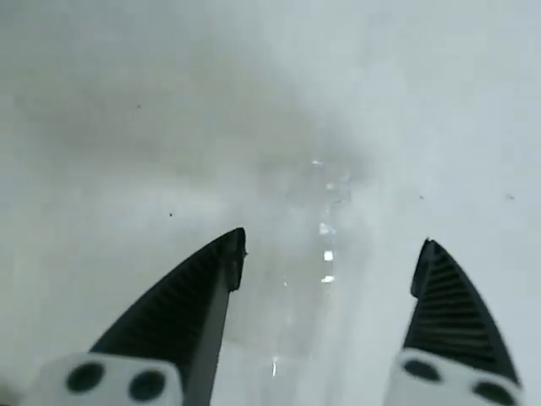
<question>camera to the point at column 200, row 63 distance pls
(in cm) Write numbers in words.</question>
<answer>thirteen centimetres</answer>
<question>camera to the point at column 259, row 25 distance pls
(in cm) Write numbers in words.</question>
<answer>thirteen centimetres</answer>
<question>camera to the point at column 285, row 36 distance pls
(in cm) Write numbers in words.</question>
<answer>thirteen centimetres</answer>
<question>camera to the point at column 329, row 249 distance pls
(in cm) Write numbers in words.</question>
<answer>sixteen centimetres</answer>
